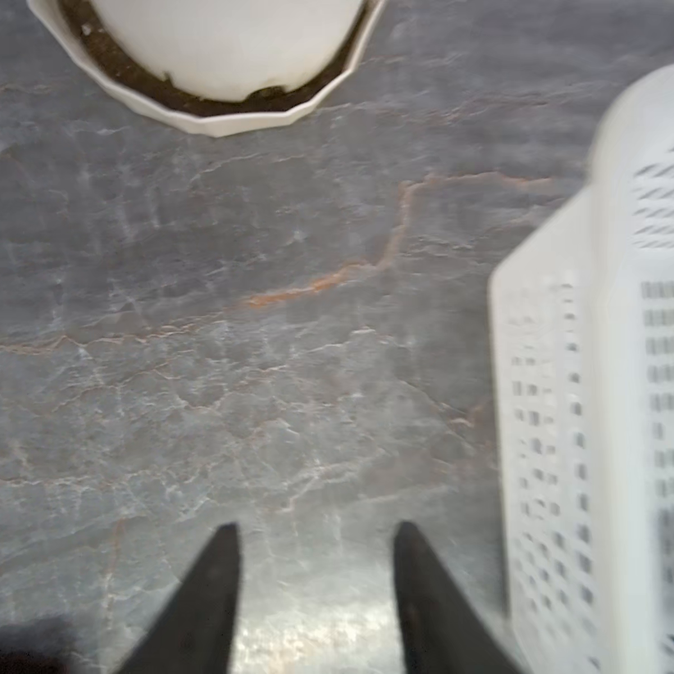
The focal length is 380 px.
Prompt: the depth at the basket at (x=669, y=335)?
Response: 22.5 cm.

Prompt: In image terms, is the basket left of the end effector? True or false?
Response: False.

